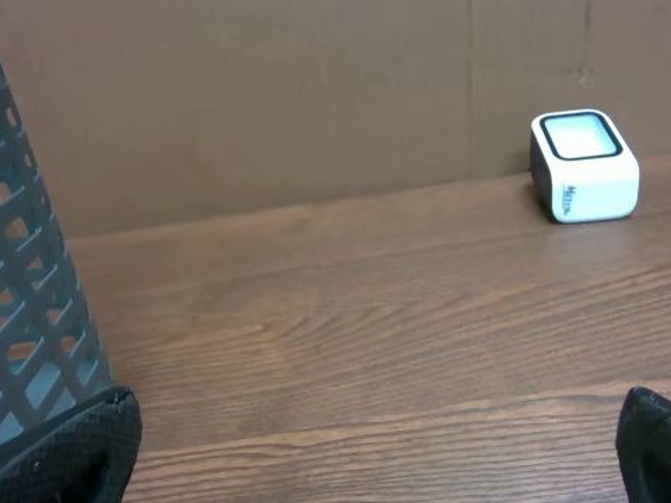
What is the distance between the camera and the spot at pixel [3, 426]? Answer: 220 mm
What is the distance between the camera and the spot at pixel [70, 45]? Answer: 563 mm
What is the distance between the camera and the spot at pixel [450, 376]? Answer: 322 mm
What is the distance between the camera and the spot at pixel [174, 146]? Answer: 618 mm
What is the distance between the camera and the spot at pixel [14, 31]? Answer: 560 mm
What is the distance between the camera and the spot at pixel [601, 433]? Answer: 81 mm
